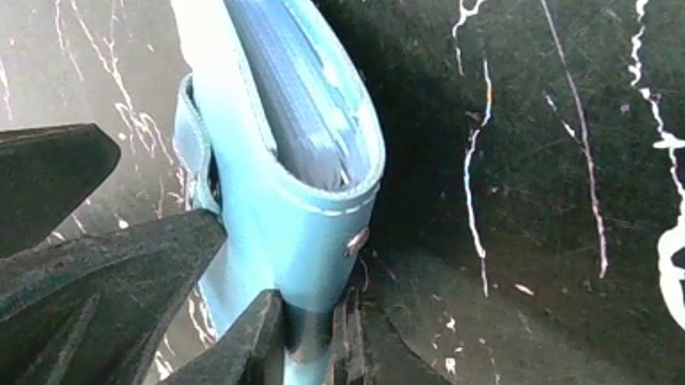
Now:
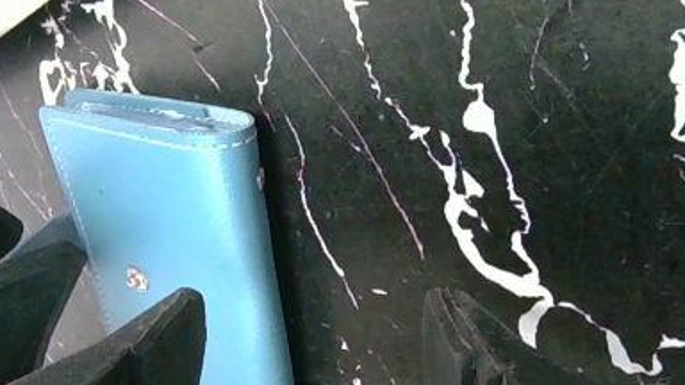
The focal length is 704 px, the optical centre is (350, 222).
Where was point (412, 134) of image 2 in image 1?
[660, 142]
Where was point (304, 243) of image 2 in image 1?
[446, 208]
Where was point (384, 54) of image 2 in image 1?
[669, 36]
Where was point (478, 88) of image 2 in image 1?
out of view
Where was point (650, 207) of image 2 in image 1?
out of view
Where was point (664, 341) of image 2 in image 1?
out of view
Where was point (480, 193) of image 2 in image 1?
out of view
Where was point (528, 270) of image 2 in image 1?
out of view
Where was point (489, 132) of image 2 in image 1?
out of view
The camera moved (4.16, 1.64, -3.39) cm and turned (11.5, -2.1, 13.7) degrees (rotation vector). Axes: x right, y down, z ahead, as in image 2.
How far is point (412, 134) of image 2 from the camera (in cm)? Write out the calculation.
In image 1: (660, 142)
Lens distortion: small
With the camera's turn undone = (660, 142) rotated by (-11.5, 2.1, -13.7) degrees = (676, 208)
Parallax in x = 676 − 412 = 264 px
Pixels from centre = 676 − 350 = 326 px
Depth = (focal length × move right − pixels from centre × move ahead) ÷ parallax = (704 × 4.16 − 326 × (-3.39)) ÷ 264 = (2928.64 − (-1105.14)) ÷ 264 = 4033.78 ÷ 264 = 15.3 cm
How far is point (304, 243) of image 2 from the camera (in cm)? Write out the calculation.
In image 1: (446, 208)
Lens distortion: small
With the camera's turn undone = (446, 208) rotated by (-11.5, 2.1, -13.7) degrees = (485, 324)
Parallax in x = 485 − 304 = 181 px
Pixels from centre = 485 − 350 = 135 px
Depth = (focal length × move right − pixels from centre × move ahead) ÷ parallax = (704 × 4.16 − 135 × (-3.39)) ÷ 181 = (2928.64 − (-457.65)) ÷ 181 = 3386.29 ÷ 181 = 18.7 cm
